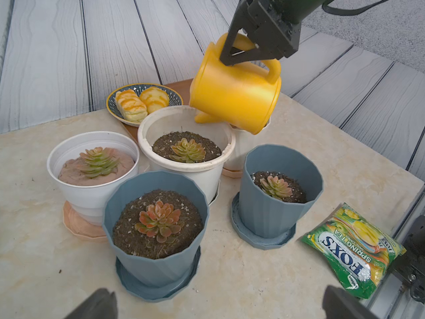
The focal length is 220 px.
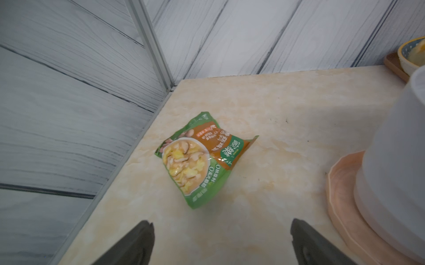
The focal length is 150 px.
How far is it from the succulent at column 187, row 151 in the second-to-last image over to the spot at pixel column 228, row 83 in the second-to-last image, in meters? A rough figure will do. 0.13 metres
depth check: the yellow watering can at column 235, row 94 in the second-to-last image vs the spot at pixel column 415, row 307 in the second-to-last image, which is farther the spot at pixel column 415, row 307 in the second-to-last image
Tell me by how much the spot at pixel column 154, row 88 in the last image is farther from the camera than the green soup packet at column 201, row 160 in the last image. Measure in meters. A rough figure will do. 0.20 metres
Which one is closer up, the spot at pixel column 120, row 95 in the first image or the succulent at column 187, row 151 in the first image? the succulent at column 187, row 151 in the first image
